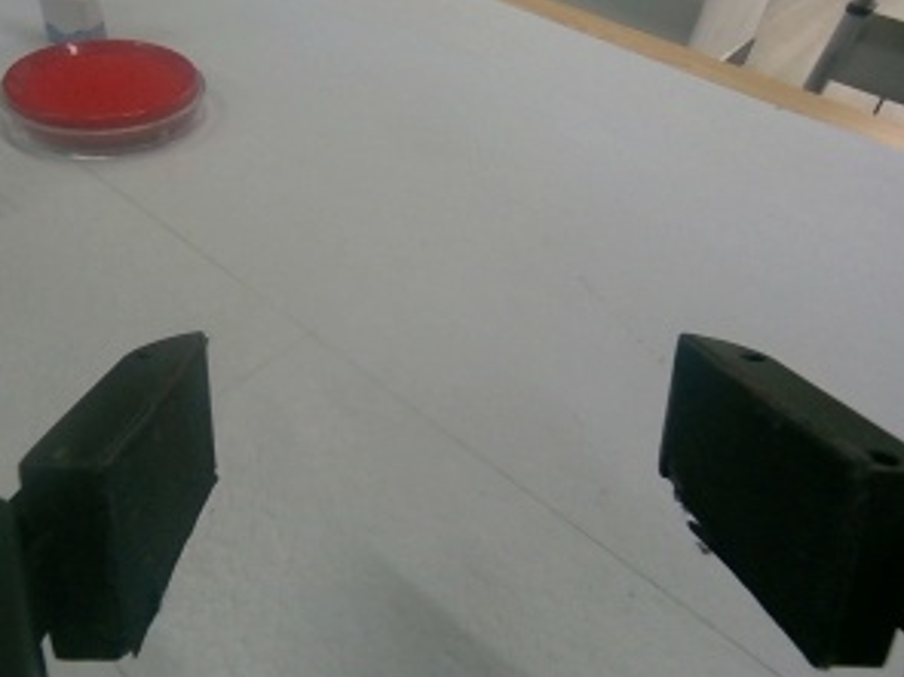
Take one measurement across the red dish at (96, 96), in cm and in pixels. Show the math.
True size ≈ 7.4 cm
Opposite edges: (1, 96), (200, 96)
Size in the image = 200 - 1 = 199 px
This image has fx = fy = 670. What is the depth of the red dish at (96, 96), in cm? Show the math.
Depth = focal length · true size / size in the image = 670 · 7.4 / 199 = 24.9 cm
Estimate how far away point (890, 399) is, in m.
0.200
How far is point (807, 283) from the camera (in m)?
0.239
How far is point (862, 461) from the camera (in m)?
0.066
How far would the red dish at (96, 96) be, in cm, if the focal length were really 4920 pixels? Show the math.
Depth = focal length · true size / size in the image = 4920 · 7.4 / 199 = 183.0 cm
